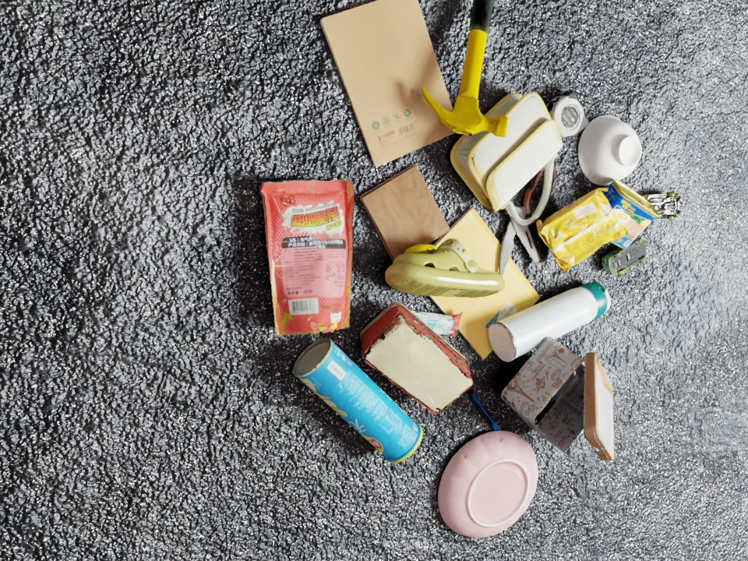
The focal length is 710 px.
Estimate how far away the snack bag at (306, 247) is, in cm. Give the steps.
Edge pixels: (306, 181), (309, 333)
Actual size across the line of sight ≈ 20.6 cm
Size in the image = sqrt((309 - 306)^2 + (333 - 181)^2) = 152 px
Depth = focal length * actual size / size in the image = 710 * 20.6 / 152 = 96.2 cm
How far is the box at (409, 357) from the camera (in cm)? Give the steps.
Edge pixels: (369, 322), (459, 397)
Actual size across the line of sight ≈ 17.1 cm
Size in the image = sqrt((459 - 369)^2 + (397 - 322)^2) = 117 px
Depth = focal length * actual size / size in the image = 710 * 17.1 / 117 = 103.8 cm
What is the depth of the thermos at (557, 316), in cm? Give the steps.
Edge pixels: (491, 347), (606, 291)
Actual size across the line of sight ≈ 21.1 cm
Size in the image = sqrt((606 - 491)^2 + (347 - 291)^2) = 128 px
Depth = focal length * actual size / size in the image = 710 * 21.1 / 128 = 117.0 cm
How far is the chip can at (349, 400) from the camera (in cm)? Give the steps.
Edge pixels: (304, 349), (412, 454)
Actual size across the line of sight ≈ 21.7 cm
Size in the image = sqrt((412 - 304)^2 + (454 - 349)^2) = 151 px
Depth = focal length * actual size / size in the image = 710 * 21.7 / 151 = 102.0 cm
